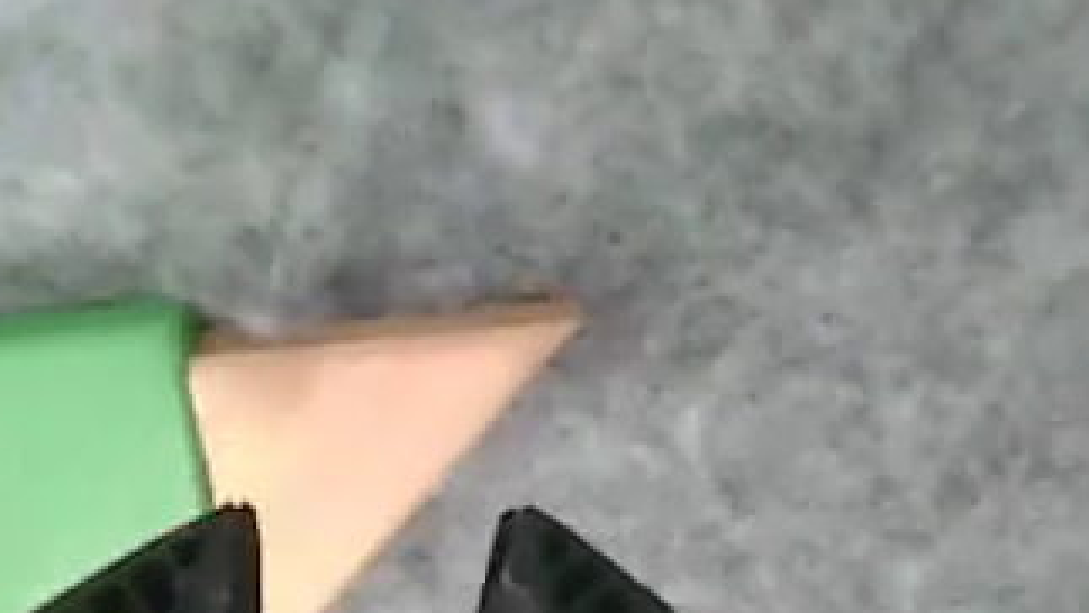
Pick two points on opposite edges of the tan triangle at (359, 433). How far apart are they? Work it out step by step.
True size ≈ 2.2 cm
Opposite edges: (248, 334), (426, 493)
Apparent size = √((426 - 248)² + (493 - 334)²) = 239 px
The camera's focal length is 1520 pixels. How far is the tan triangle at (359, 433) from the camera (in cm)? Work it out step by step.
Depth = focal length · true size / apparent size = 1520 · 2.2 / 239 = 14.0 cm
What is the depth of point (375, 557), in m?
0.148
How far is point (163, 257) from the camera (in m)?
0.139
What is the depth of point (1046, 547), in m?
0.141
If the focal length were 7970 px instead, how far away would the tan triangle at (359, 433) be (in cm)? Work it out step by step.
Depth = focal length · true size / apparent size = 7970 · 2.2 / 239 = 73.4 cm
